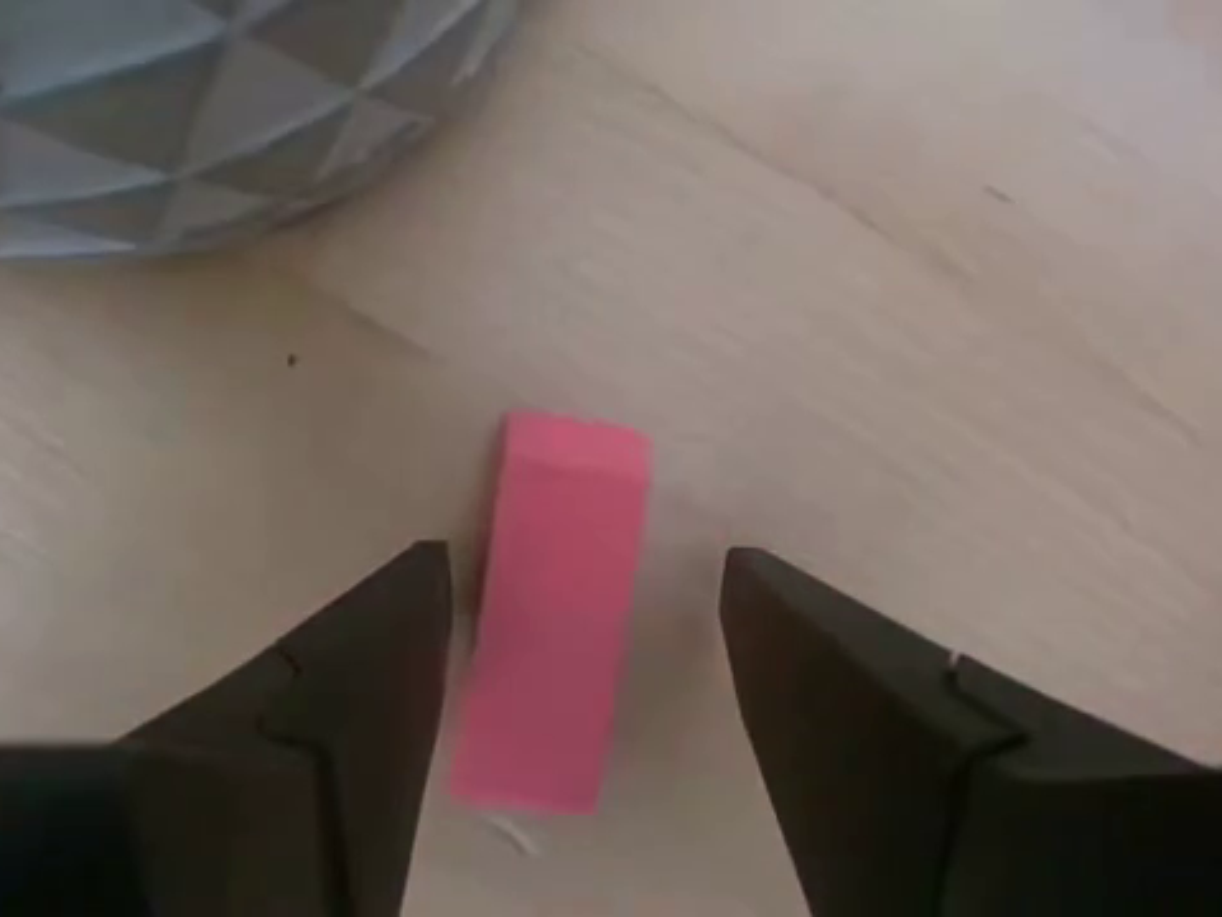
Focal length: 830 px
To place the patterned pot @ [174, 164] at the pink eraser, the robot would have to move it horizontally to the right in the image.
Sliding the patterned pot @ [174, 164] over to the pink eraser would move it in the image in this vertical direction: down.
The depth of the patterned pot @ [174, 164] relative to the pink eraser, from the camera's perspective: closer.
